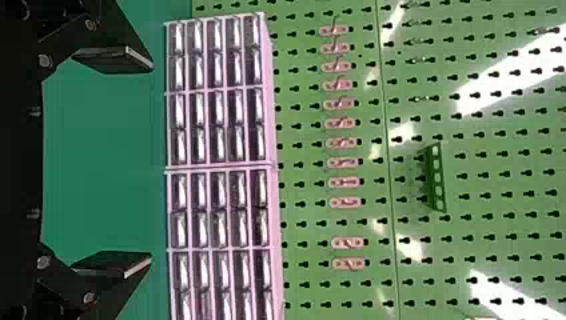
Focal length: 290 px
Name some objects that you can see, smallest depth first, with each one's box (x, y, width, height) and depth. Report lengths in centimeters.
- pink drawer organizer: [166, 13, 117, 307], 57.7 cm
- green tool holder: [425, 143, 22, 70], 66.5 cm

